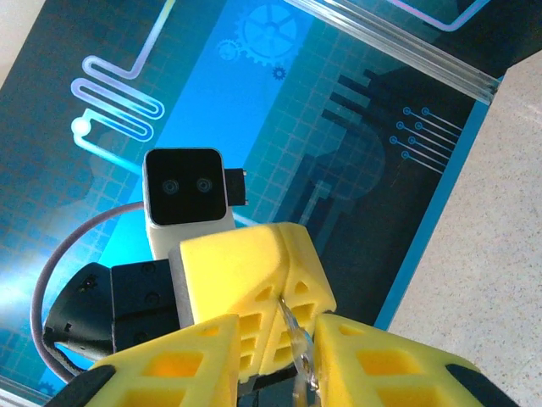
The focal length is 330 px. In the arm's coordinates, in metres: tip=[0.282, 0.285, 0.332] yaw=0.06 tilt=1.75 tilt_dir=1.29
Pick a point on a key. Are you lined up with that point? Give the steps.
Key: pixel (301, 356)
Going straight down, the gripper lands at: (292, 337)
Offset right in the image ~ -0.002 m
Offset up in the image ~ -0.004 m
Image right, in the arm's axes = (cos(yaw), sin(yaw)) = (cos(0.06), sin(0.06)) = (0.998, 0.060)
Image up, in the arm's axes = (-sin(yaw), cos(yaw)) = (-0.060, 0.998)
Move = offset right * image right + offset up * image up = -0.002 * (0.998, 0.060) + (-0.004) * (-0.060, 0.998) = (-0.002, -0.004) m
New position = tip + move = (0.282, 0.285) + (-0.002, -0.004) = (0.280, 0.281) m
Length of the move = sqrt((-0.002)**2 + (-0.004)**2) = 0.004 m
Lined up (within 0.02 m)? 0.004 < 0.02, so yes
